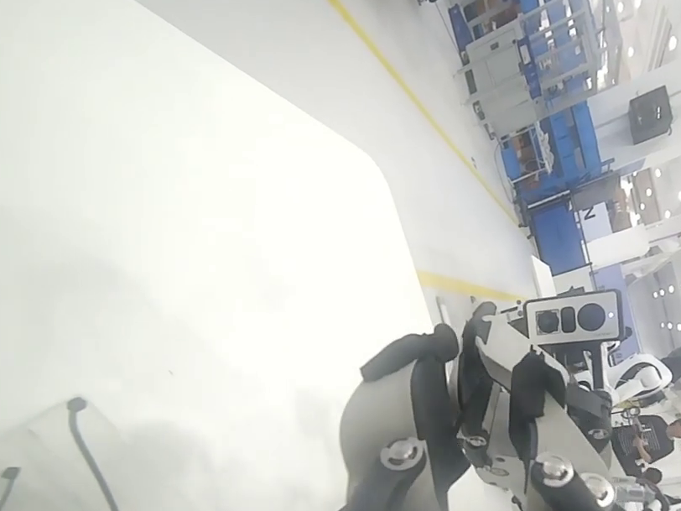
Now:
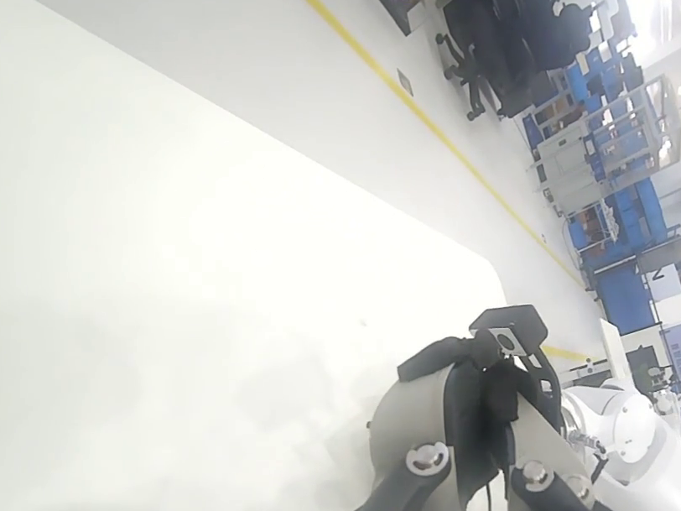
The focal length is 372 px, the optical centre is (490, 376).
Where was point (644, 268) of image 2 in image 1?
[577, 206]
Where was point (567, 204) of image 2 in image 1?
[500, 124]
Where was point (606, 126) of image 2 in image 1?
[543, 31]
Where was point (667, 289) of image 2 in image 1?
[597, 230]
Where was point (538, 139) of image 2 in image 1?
[467, 39]
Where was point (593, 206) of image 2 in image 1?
[527, 130]
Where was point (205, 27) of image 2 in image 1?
out of view
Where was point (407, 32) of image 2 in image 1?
out of view
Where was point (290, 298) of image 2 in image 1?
out of view
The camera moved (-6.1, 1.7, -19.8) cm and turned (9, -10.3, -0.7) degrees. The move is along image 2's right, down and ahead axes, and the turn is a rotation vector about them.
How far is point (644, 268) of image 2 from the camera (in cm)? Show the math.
Match in image 1: (577, 206)
Lens distortion: small
With the camera's turn undone = (577, 206) rotated by (-9, 10.3, 0.7) degrees = (646, 266)
Parallax in x = 646 - 644 = 2 px, too small to triangulate
Depth ≈ 657.1 cm
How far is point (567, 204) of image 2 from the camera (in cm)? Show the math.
Match in image 1: (500, 124)
Lens distortion: small
With the camera's turn undone = (500, 124) rotated by (-9, 10.3, 0.7) degrees = (567, 198)
Parallax in y = 198 - 204 = -6 px, too small to triangulate
Depth ≈ 587.1 cm
